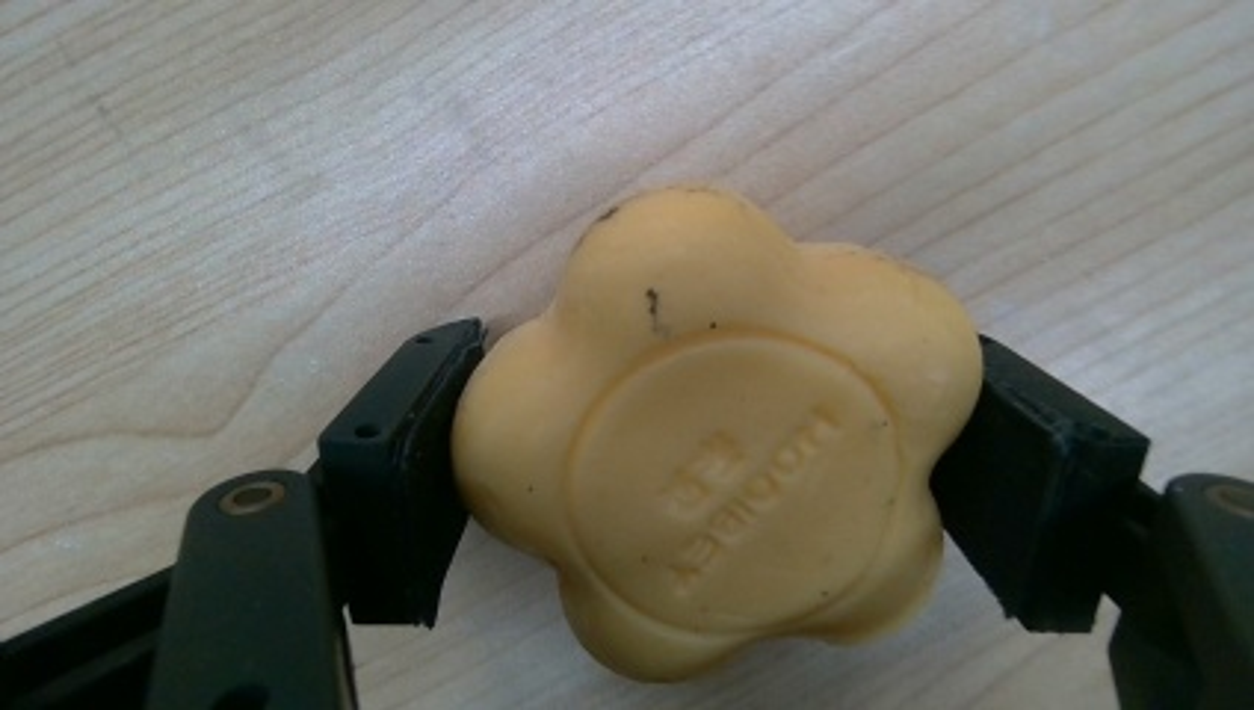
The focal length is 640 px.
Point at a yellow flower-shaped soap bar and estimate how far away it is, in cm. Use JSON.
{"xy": [711, 421], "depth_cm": 6.6}
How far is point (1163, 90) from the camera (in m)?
0.099
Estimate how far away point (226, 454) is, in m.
0.110
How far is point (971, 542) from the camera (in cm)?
7.9
